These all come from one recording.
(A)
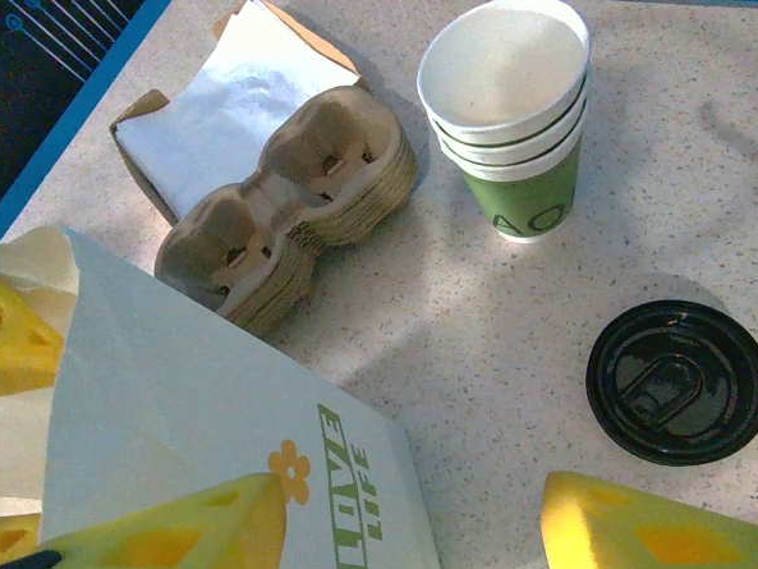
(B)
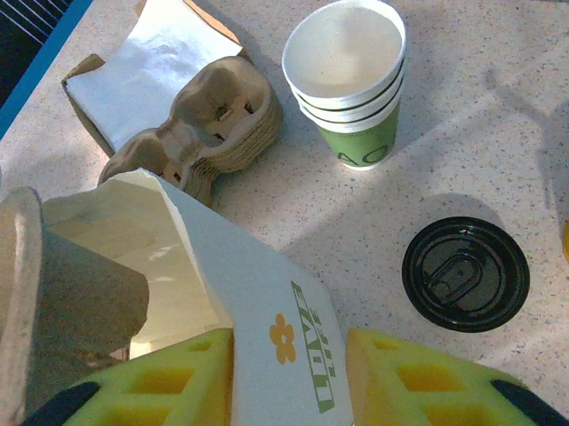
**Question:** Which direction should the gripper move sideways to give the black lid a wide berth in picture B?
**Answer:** Left.

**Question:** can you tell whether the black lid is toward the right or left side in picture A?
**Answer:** Right.

